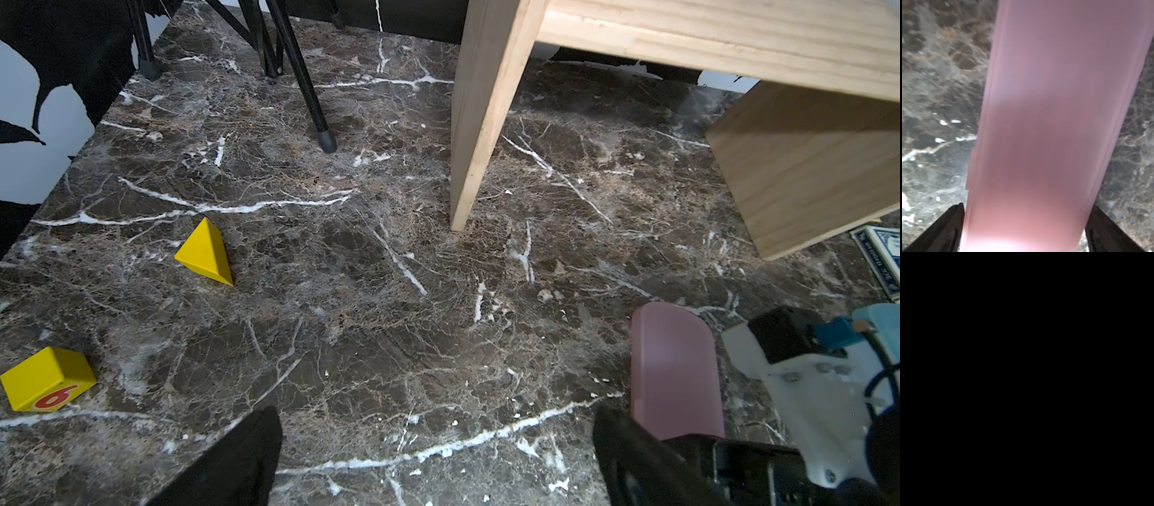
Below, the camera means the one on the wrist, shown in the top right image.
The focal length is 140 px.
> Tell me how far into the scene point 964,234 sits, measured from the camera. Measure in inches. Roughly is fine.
4 in
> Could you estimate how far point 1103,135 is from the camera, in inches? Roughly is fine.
4 in
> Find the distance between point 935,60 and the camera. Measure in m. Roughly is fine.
0.09 m
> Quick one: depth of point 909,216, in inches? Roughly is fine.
5 in
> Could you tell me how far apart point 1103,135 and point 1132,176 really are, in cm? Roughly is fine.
3 cm
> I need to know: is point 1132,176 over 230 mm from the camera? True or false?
false
